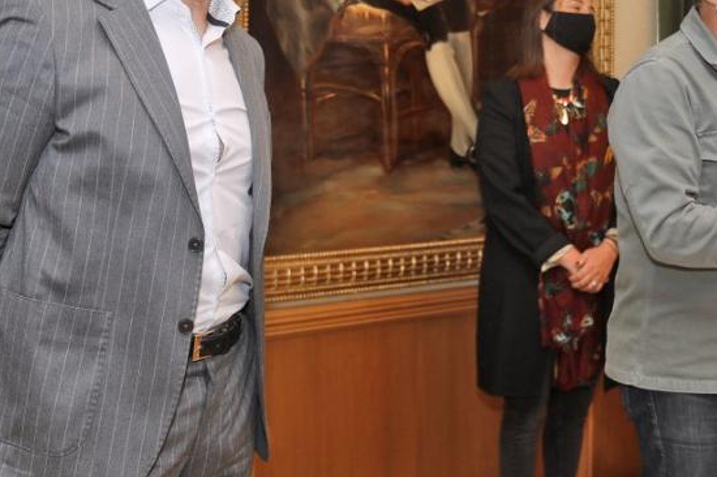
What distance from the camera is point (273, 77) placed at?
2937mm

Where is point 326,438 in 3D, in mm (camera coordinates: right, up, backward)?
(-79, -519, -3140)

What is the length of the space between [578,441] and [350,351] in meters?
0.64

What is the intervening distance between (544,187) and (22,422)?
66.3 inches

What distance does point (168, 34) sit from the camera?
154 cm

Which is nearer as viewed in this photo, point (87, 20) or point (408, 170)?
point (87, 20)

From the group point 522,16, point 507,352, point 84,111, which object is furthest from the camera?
point 522,16

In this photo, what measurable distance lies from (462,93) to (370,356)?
0.77m

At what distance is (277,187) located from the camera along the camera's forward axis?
9.73ft

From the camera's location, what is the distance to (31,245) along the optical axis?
1.45 metres

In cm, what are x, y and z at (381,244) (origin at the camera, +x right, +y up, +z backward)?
(6, -1, -317)

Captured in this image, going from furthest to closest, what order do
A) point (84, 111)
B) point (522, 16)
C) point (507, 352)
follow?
point (522, 16)
point (507, 352)
point (84, 111)

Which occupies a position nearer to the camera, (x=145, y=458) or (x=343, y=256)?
(x=145, y=458)

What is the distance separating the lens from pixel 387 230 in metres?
3.18

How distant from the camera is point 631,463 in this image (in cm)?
381

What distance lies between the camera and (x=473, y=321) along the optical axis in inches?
134

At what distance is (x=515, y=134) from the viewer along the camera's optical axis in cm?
286

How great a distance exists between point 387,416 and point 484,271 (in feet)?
1.81

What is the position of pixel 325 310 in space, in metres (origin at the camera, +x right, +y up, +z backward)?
(-0.08, -0.18, -3.08)

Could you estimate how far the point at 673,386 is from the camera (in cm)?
188

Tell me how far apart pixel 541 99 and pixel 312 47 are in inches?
23.6

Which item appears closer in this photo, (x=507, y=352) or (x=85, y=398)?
(x=85, y=398)

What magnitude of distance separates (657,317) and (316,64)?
1.37 metres
